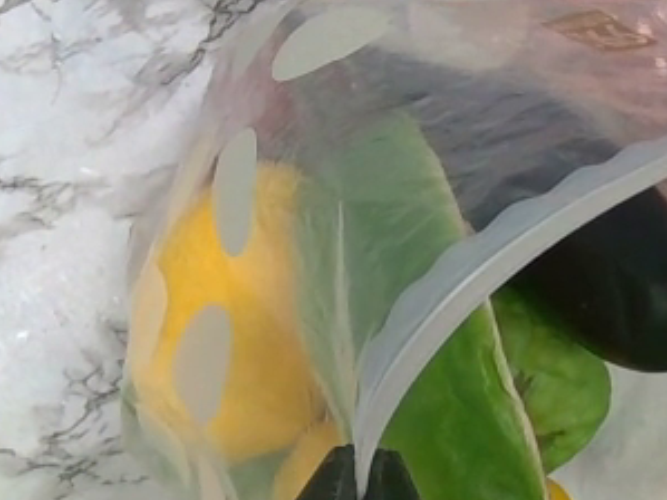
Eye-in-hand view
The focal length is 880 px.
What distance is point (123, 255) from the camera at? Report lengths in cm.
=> 35.0 centimetres.
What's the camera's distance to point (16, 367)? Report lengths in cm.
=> 34.3 centimetres.
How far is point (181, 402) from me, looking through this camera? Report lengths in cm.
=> 22.4 centimetres.
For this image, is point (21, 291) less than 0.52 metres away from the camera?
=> Yep.
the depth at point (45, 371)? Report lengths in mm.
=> 344 millimetres.
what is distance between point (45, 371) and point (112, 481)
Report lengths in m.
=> 0.050 metres.
